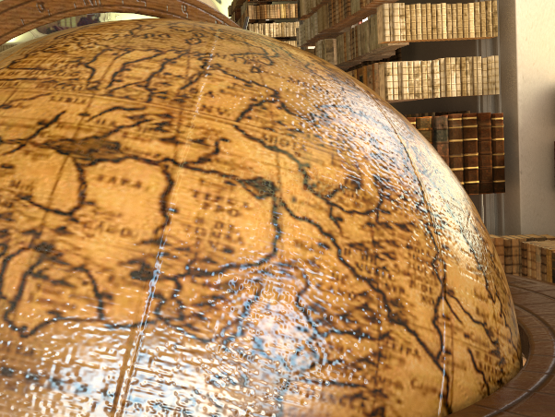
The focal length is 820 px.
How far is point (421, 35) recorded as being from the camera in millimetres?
5931

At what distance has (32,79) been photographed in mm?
798

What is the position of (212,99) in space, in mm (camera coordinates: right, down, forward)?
(-62, -104, 775)

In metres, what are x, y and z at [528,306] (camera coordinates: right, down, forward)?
(0.34, 0.13, 1.14)

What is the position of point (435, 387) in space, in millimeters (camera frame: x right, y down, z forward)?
(141, 160, 746)

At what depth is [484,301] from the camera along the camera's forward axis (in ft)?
2.76

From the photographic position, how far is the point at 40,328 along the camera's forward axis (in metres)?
0.65

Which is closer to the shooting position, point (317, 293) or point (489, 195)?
point (317, 293)

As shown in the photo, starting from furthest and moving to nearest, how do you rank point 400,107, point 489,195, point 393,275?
point 400,107, point 489,195, point 393,275

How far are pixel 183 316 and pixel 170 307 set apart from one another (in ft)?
0.04

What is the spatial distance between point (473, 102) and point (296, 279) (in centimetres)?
622

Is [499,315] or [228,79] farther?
[499,315]

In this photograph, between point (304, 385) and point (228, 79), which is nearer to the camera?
point (304, 385)

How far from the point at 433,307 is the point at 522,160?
5.62 m

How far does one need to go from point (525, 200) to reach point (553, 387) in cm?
557

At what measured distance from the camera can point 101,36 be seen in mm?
869

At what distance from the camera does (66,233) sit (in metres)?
0.68

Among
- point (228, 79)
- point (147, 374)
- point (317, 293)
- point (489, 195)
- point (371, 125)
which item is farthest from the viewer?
point (489, 195)

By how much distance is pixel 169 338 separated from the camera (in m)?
0.65

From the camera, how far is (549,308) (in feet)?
3.69

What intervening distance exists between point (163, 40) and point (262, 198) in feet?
0.80

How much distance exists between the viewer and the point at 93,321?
0.65 meters

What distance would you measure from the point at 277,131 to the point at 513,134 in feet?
18.7
